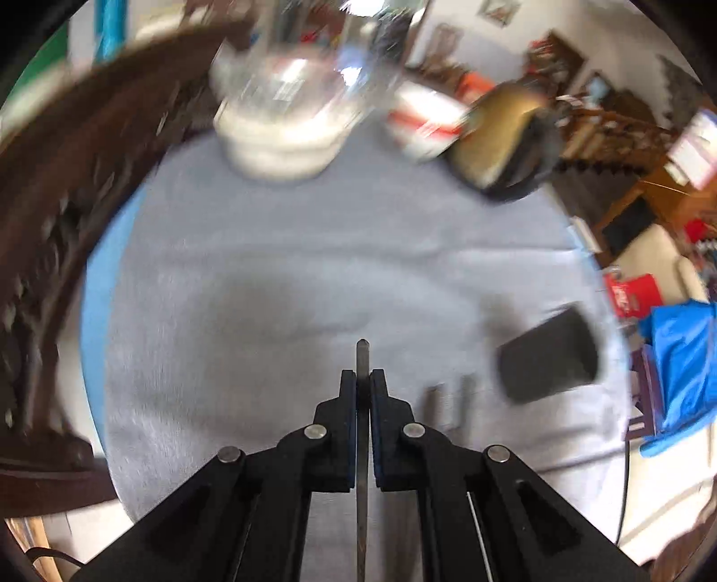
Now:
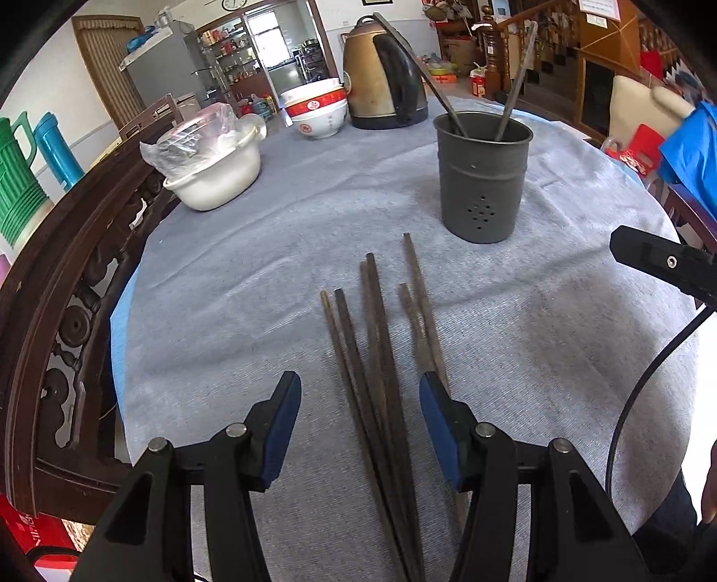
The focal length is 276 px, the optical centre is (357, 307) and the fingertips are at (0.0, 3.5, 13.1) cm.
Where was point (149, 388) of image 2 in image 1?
[147, 424]
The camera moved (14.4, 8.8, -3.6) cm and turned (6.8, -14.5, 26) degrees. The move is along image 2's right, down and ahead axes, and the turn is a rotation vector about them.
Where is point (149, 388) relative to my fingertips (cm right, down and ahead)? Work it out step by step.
Same point in image 1: (147, 424)
Lens distortion: too large to triangulate
Estimated depth ≈ 21.3 cm
Right of the camera ≈ -21.3 cm
Down from the camera ≈ 8.3 cm
Offset = (right, down, depth) - fingertips = (-21.3, 8.3, 21.3) - (0.0, 3.5, 13.1) = (-21.3, 4.8, 8.2) cm
Between the fingers? no
